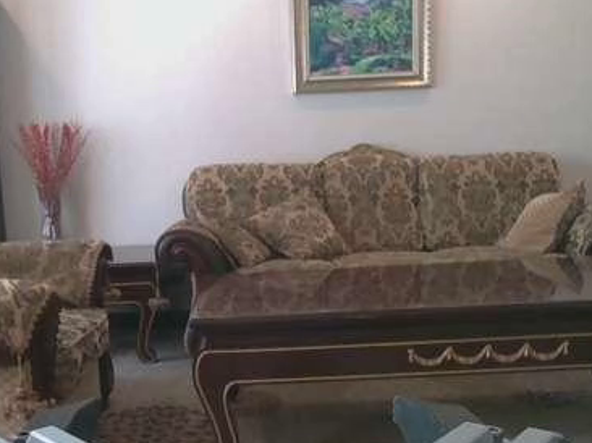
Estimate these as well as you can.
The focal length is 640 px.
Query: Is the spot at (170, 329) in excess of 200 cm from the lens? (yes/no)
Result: Yes
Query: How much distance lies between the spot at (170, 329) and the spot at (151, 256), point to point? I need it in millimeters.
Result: Around 539 mm
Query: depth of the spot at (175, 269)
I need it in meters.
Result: Around 2.976 m
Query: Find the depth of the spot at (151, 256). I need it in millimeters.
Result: Around 3166 mm
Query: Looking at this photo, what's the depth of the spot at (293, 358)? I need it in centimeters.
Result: Around 183.1 cm
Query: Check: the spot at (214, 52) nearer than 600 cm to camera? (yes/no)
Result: Yes
